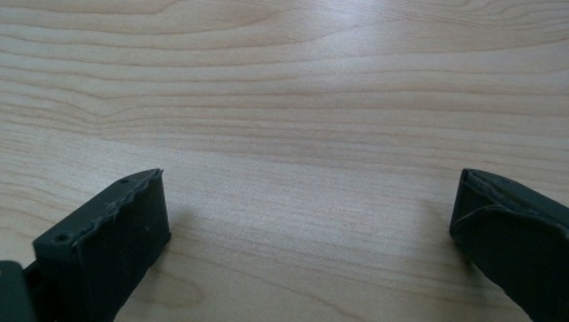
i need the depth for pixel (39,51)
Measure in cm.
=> It's about 13 cm away.
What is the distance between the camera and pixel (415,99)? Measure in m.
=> Pixel (415,99) sits about 0.12 m away.
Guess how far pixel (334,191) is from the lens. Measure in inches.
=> Roughly 4 in.
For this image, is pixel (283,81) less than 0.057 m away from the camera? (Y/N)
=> N
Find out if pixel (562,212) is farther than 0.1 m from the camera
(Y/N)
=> N
